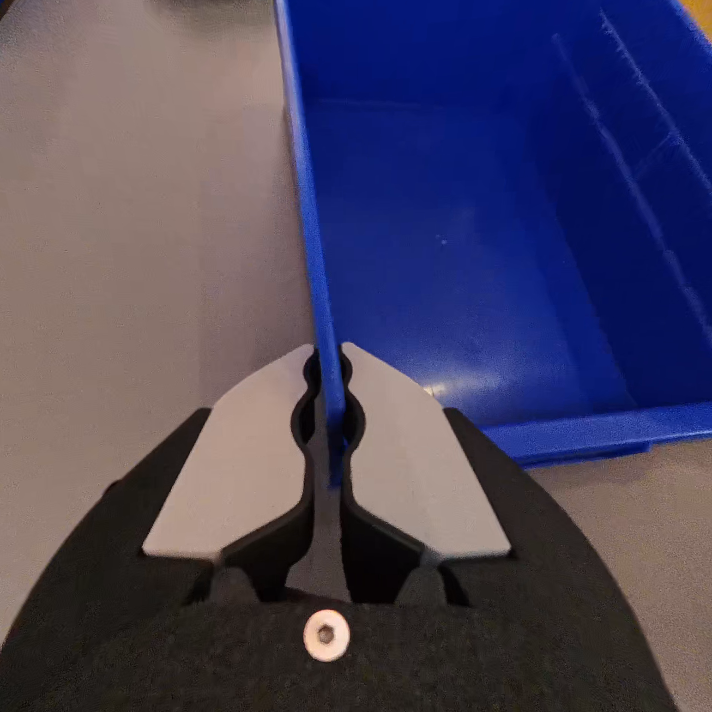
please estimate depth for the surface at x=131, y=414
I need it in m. Roughly 0.175 m.
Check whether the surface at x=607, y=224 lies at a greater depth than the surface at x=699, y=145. yes
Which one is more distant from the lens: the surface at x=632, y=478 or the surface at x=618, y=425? I'd go with the surface at x=632, y=478.
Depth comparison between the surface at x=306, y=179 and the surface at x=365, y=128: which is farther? The surface at x=365, y=128.
